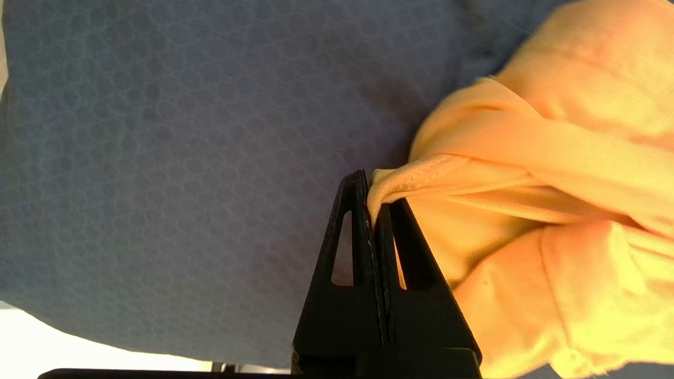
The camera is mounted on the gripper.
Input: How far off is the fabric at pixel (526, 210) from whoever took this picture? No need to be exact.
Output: 13 centimetres.
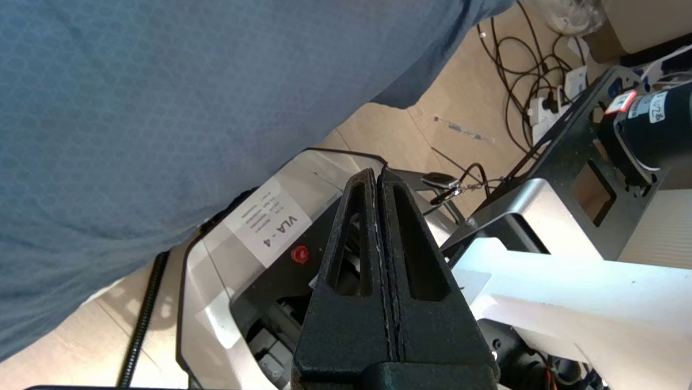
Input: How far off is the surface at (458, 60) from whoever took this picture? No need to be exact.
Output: 103 centimetres.
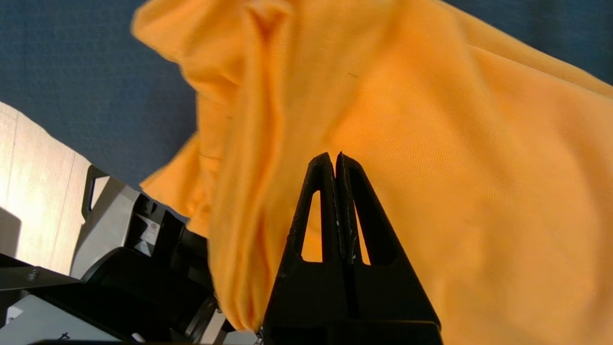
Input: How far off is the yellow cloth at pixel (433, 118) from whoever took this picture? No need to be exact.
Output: 14 centimetres.
